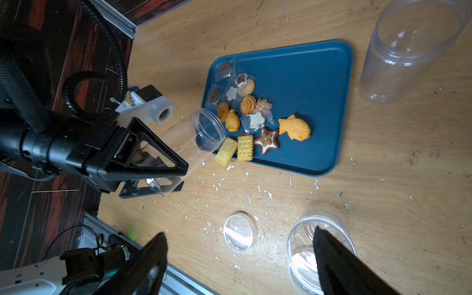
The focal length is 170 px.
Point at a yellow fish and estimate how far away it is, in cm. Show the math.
Pixel: (295, 126)
Opposite edges: (278, 120), (310, 134)
Size in the image = sqrt((310 - 278)**2 + (134 - 120)**2) = 35 px
Actual size ~ 6.1 cm
Depth = focal length * actual size / size in the image = 170 * 6.1 / 35 = 29.6 cm
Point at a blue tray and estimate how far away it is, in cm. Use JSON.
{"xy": [302, 75], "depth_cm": 30.9}
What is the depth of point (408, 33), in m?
0.15
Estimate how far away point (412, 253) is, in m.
0.21
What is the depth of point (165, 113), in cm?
25.2
